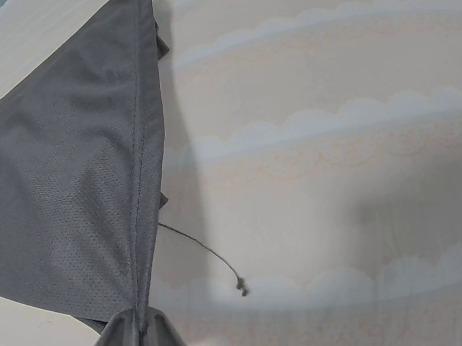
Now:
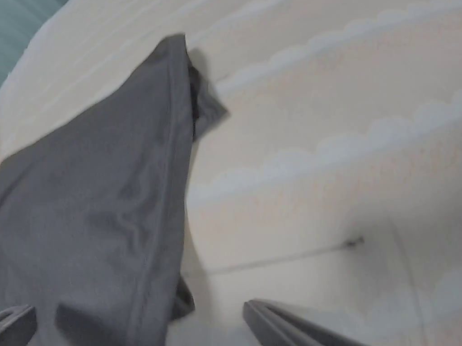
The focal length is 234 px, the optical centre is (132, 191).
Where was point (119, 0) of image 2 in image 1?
[23, 24]
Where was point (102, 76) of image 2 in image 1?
out of view
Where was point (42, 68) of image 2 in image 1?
out of view
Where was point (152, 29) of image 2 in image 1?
[4, 83]
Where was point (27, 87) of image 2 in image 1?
out of view
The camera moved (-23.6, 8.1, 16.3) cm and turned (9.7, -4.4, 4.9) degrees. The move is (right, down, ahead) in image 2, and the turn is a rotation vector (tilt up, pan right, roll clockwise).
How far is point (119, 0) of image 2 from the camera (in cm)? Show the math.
In image 1: (23, 24)
Lens distortion: too large to triangulate
Depth by eye ~ 39.2 cm
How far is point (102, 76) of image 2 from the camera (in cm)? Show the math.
In image 1: out of view, so can't triangulate
Depth by eye ~ 26.6 cm
